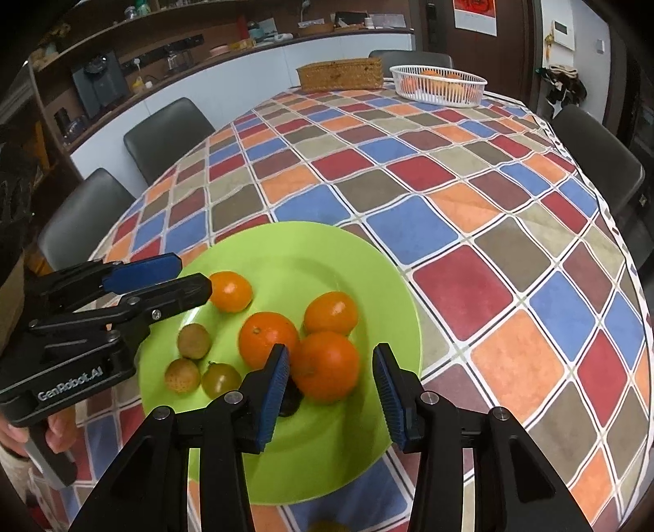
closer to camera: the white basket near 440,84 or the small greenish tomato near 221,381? small greenish tomato
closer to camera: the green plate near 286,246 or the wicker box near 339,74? green plate
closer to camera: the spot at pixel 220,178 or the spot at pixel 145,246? spot at pixel 145,246
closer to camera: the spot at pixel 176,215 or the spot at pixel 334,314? spot at pixel 334,314
